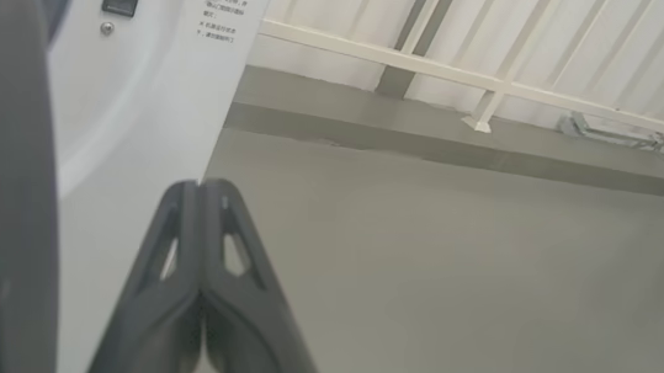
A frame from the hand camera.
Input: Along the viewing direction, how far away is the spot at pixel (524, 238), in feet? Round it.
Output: 5
